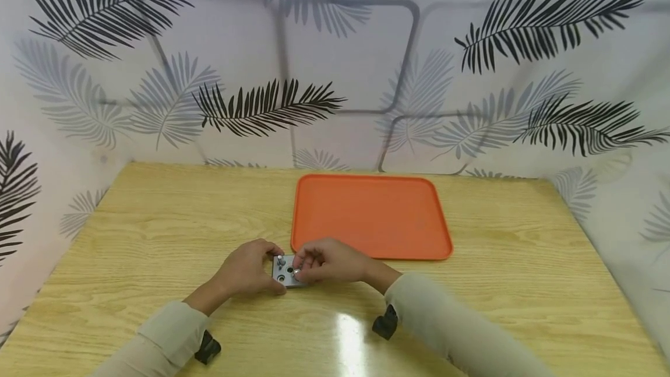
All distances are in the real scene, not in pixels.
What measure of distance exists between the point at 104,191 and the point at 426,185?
68.3 centimetres

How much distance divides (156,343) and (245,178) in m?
0.41

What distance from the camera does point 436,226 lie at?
1.924 feet

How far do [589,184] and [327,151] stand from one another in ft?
1.76

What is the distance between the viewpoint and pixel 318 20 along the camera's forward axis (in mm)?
414

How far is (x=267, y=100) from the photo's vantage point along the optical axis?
1.725 feet

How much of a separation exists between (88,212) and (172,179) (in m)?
0.17

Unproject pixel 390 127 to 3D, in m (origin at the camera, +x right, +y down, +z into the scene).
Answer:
(0.108, -0.130, 0.581)

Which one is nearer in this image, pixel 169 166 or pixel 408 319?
pixel 408 319

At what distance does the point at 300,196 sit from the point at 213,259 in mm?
213

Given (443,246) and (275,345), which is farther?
(443,246)

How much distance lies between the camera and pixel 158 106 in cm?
54.9

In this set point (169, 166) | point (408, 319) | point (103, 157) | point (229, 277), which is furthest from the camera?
point (169, 166)

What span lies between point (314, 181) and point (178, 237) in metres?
0.29

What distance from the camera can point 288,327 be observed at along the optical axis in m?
0.47

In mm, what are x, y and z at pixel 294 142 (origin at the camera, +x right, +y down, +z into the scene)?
(-85, -106, 634)

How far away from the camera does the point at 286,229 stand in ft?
1.93

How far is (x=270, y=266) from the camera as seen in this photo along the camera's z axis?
1.767 feet

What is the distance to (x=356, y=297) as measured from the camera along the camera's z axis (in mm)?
512

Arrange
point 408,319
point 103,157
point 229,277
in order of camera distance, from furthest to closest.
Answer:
point 103,157 > point 229,277 > point 408,319

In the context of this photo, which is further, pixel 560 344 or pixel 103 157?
pixel 103 157

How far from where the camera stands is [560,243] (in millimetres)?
605

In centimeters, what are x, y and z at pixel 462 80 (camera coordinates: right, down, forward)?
(21.2, -19.8, 50.5)
